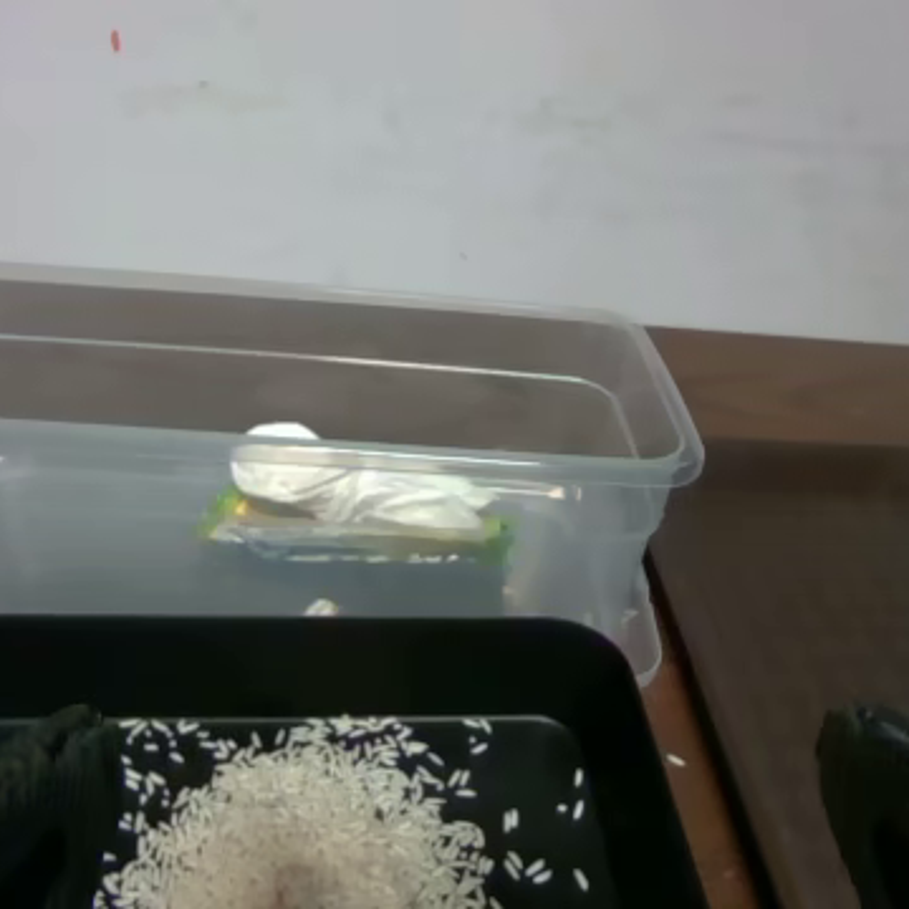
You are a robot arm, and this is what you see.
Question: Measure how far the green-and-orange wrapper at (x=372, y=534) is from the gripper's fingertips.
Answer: 183 mm

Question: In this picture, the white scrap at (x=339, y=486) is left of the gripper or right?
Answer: Left

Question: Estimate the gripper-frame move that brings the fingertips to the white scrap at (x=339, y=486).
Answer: Left: 41 mm / down: 53 mm / forward: 163 mm

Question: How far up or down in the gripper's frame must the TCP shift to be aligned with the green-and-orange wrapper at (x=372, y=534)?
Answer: Down: 72 mm

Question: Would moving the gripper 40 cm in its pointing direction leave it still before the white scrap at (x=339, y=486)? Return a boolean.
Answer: False

